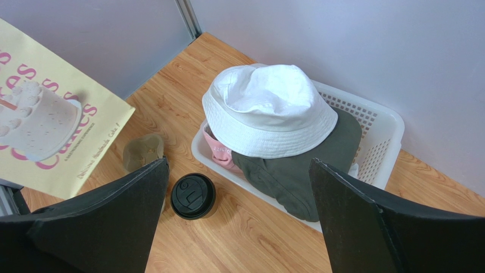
Which is closer to the gripper's fingertips, the white hat seen at (271, 118) or the paper bag seen at (61, 133)?
Answer:
The white hat
How far is the white basket seen at (381, 121) from the end effector fingertips?
Answer:
427 mm
